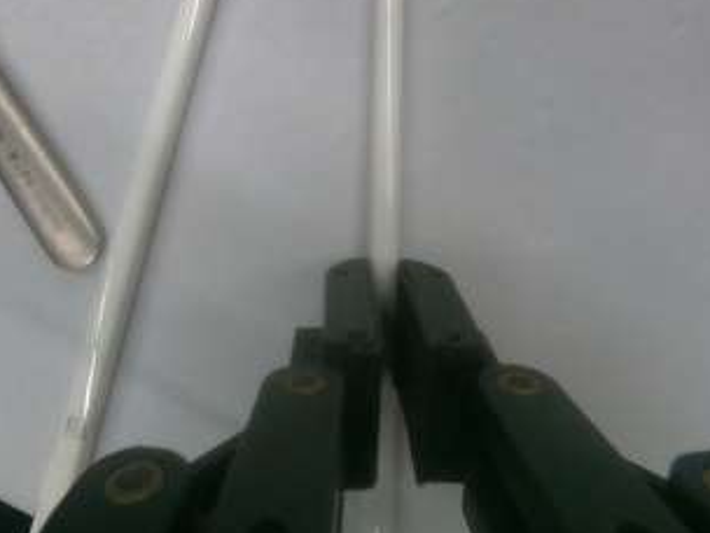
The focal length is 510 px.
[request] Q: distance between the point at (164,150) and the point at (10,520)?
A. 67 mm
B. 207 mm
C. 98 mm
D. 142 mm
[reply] C.
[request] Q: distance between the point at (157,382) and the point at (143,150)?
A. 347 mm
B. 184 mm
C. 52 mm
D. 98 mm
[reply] C.
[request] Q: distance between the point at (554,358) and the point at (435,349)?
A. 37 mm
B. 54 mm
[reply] B.
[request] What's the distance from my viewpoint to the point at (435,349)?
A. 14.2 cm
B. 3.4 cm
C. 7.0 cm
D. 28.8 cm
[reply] C.
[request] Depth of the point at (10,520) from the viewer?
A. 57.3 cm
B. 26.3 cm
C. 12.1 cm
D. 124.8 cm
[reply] C.
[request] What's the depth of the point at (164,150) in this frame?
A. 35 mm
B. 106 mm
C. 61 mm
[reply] B.
